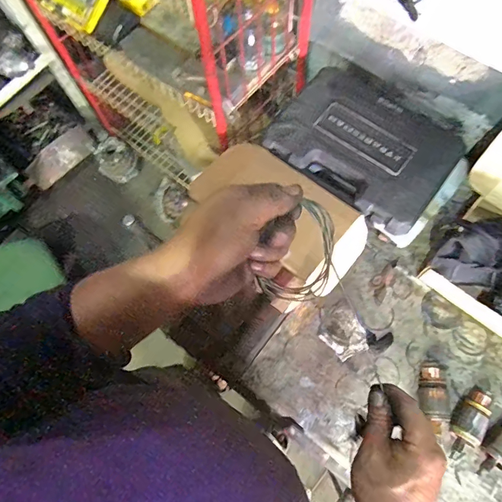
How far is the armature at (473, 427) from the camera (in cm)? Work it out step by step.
Endpoints: (476, 385), (458, 458)
Real size ~ 13.7 cm
Apparent size = sqrt((476 - 458)**2 + (458 - 385)**2) = 75 px
Focal length ~ 410 px
Depth = focal length * real size / apparent size = 410 * 13.7 / 75 = 74.9 cm
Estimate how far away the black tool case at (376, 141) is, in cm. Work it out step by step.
Endpoints: (294, 97), (434, 196)
Real size ~ 37.8 cm
Apparent size = sqrt((434 - 294)**2 + (196 - 97)**2) = 171 px
Depth = focal length * real size / apparent size = 410 * 37.8 / 171 = 90.6 cm
